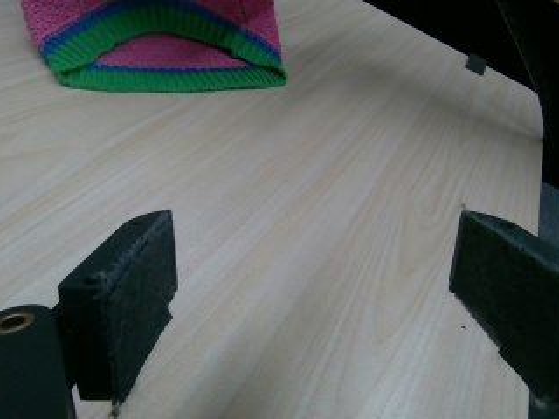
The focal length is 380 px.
Prompt: In this photo, does pixel x=23, y=102 lie less than 10 cm from the point the shot was taken from?
Response: No

Prompt: the depth at pixel x=329, y=32?
Response: I'd say 36.3 cm.

Prompt: Does the camera see pixel x=238, y=213 from a shorter distance than pixel x=107, y=292?
Response: No

